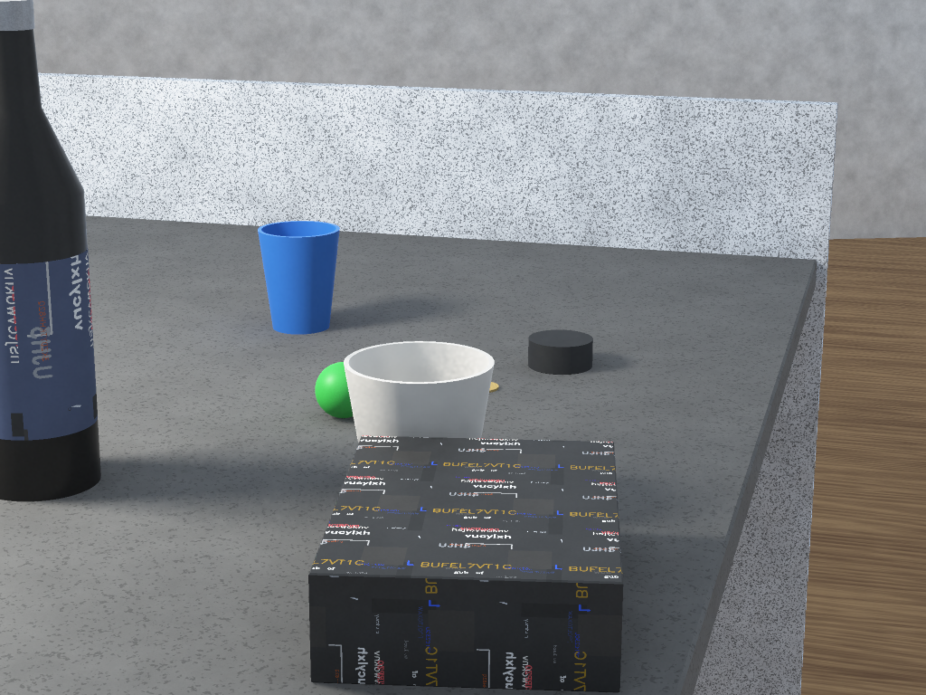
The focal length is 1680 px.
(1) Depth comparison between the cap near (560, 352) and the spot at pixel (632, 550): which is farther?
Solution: My answer is the cap near (560, 352).
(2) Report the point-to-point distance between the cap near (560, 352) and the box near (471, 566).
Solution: 0.51 m or so.
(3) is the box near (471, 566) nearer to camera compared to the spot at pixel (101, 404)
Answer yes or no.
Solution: yes
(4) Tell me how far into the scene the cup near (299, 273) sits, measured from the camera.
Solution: That's 1.39 m.
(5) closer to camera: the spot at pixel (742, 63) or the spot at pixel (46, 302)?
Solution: The spot at pixel (46, 302) sits closer.
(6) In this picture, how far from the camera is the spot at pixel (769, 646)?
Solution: It's about 1.81 m away.
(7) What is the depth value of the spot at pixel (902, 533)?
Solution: Maybe 2.66 m.
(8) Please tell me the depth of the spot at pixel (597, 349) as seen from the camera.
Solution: The spot at pixel (597, 349) sits about 1.37 m away.
